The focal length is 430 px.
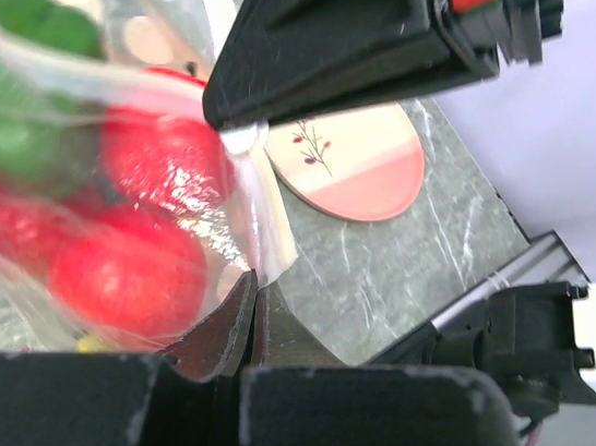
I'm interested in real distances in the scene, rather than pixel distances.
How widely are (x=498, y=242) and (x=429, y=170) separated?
0.403 feet

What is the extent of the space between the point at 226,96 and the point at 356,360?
0.998ft

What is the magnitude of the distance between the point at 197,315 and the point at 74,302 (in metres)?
0.055

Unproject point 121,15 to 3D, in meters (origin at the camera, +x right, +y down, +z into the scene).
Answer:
(-0.174, -0.205, 0.416)

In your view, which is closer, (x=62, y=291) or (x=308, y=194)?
(x=62, y=291)

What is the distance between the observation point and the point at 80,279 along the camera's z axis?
184 millimetres

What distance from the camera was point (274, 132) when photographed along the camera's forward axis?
44.0 centimetres

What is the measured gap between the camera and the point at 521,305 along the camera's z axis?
30.7 cm

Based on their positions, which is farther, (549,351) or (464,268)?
(464,268)

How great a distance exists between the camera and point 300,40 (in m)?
0.118

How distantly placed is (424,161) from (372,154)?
2.74 inches

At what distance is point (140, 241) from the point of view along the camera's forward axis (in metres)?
0.189

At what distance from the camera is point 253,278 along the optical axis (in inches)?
5.36

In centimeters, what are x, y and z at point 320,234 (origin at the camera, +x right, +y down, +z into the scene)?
(2.2, 1.2, 42.1)

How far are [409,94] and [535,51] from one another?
0.034 m

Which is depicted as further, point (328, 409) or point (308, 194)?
point (308, 194)

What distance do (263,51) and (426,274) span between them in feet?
1.244

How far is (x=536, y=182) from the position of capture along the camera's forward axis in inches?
22.75

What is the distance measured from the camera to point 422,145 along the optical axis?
1.799 ft

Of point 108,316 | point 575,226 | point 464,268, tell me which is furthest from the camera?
point 575,226

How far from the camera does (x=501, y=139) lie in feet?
1.944

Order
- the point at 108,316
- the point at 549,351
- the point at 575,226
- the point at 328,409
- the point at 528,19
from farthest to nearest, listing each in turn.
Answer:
the point at 575,226 > the point at 549,351 > the point at 108,316 > the point at 528,19 > the point at 328,409

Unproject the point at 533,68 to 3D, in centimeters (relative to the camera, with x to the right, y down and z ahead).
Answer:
(28.6, -18.9, 53.4)
